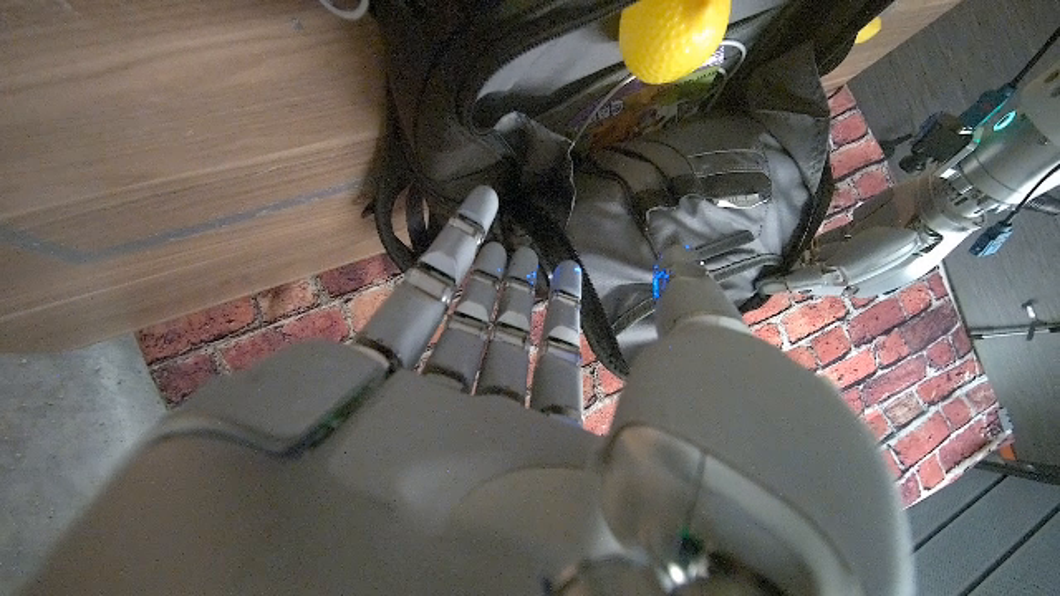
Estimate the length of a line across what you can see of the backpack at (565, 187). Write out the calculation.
Physical size ≈ 45.8 cm
Edges: (376, 187), (832, 187)
Size in pixels = 832 - 376 = 456 px
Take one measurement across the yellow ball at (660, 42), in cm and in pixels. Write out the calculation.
Physical size ≈ 5.6 cm
Edges: (620, 42), (719, 42)
Size in pixels = 719 - 620 = 99 px
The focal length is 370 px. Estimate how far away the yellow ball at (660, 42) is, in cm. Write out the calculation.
Depth = focal length * physical size / size in pixels = 370 * 5.6 / 99 = 20.9 cm
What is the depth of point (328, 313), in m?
0.65
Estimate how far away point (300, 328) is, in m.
0.64
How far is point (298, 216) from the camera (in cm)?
43.6
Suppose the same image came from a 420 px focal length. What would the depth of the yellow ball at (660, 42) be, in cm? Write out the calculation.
Depth = focal length * physical size / size in pixels = 420 * 5.6 / 99 = 23.8 cm
